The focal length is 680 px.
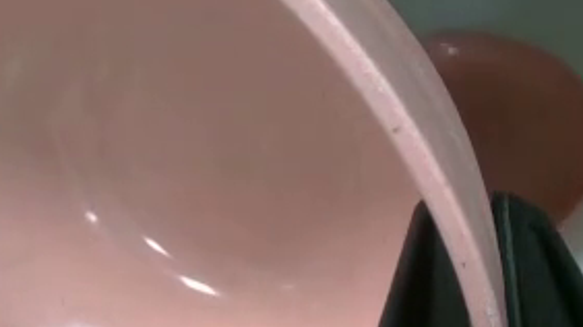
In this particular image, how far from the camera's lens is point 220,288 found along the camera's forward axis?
0.164 m

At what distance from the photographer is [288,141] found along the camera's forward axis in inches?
5.59

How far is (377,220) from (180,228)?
0.051 meters

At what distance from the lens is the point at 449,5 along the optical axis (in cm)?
43.6

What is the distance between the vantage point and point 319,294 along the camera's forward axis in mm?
150

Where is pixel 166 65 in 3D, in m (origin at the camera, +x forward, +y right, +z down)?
(0.147, -0.024, -0.019)

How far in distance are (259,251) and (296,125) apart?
34 millimetres

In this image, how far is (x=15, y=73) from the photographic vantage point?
0.159 metres

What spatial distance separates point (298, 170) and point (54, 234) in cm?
6.5

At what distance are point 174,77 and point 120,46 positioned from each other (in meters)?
0.012

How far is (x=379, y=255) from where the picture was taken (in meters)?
0.138

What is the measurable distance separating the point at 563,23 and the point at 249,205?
30.0cm

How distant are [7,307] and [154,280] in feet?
0.112

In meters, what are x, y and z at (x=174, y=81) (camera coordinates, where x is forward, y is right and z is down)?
(0.148, -0.023, -0.016)

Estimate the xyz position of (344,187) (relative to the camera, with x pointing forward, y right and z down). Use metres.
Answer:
(0.139, 0.011, 0.005)

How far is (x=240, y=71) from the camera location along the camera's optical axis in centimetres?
13.8

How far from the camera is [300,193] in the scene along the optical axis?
0.477 ft

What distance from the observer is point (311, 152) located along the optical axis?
0.460ft
